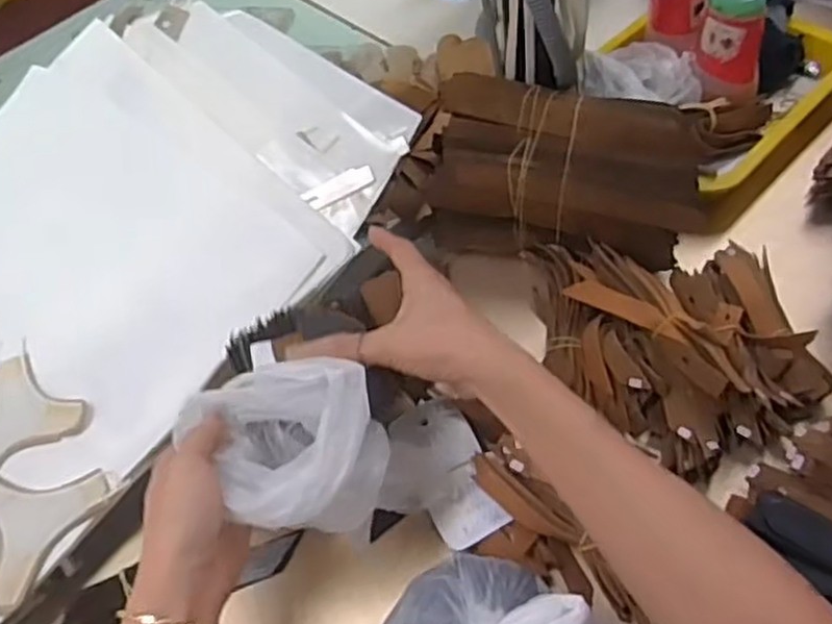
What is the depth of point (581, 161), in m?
0.557
